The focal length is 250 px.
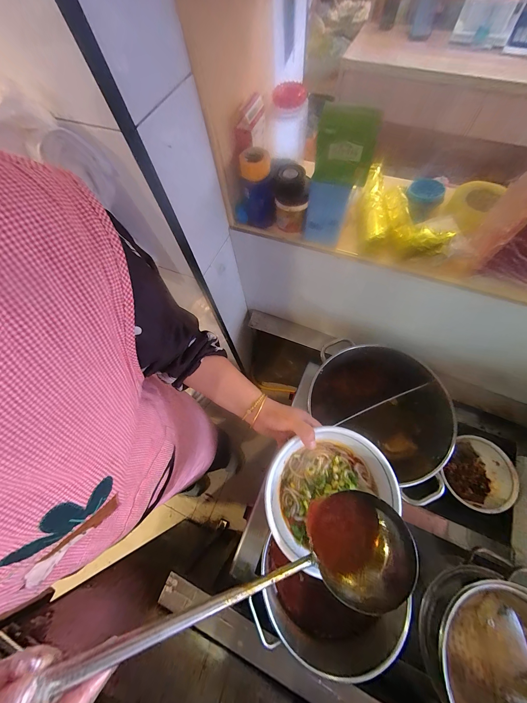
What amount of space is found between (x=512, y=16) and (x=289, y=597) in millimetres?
1735

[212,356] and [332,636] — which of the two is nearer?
[212,356]

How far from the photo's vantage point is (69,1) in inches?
8.76

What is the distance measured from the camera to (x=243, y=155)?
48.5 centimetres

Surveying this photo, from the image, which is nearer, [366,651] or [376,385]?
[366,651]

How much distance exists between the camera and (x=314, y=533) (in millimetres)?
327

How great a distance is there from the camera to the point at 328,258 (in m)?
0.584

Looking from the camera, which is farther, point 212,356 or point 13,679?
point 212,356

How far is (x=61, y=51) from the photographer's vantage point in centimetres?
25.4

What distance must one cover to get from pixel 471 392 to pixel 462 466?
22.2 cm

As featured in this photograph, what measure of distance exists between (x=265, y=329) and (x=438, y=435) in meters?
0.616

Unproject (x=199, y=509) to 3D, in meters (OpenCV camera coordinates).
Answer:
(-0.301, 0.745, 1.171)

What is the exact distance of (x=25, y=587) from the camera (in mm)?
236

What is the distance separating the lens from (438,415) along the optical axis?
2.209ft

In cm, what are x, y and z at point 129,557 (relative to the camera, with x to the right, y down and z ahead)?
(-39.3, 60.2, 72.7)

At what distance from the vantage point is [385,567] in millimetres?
290

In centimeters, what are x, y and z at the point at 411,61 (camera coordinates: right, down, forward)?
(54.1, -105.6, 90.6)

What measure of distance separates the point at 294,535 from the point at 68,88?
0.649 metres

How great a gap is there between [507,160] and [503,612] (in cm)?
122.8

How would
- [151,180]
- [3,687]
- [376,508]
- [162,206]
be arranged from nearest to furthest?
[3,687]
[376,508]
[151,180]
[162,206]

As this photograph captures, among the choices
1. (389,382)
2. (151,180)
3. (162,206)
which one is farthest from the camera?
(389,382)

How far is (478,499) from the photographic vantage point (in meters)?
0.650

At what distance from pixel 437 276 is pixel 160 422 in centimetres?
60.9
